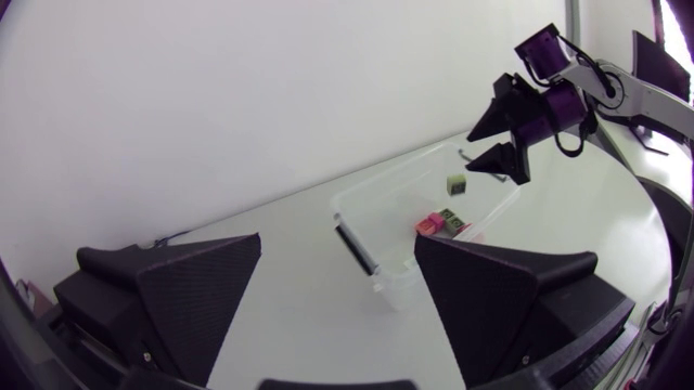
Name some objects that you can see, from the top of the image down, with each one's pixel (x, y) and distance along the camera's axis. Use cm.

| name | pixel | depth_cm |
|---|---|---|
| green cube | [455, 184] | 39.0 |
| clear plastic bin | [380, 215] | 58.7 |
| green cube | [453, 225] | 47.6 |
| pink block | [424, 226] | 49.4 |

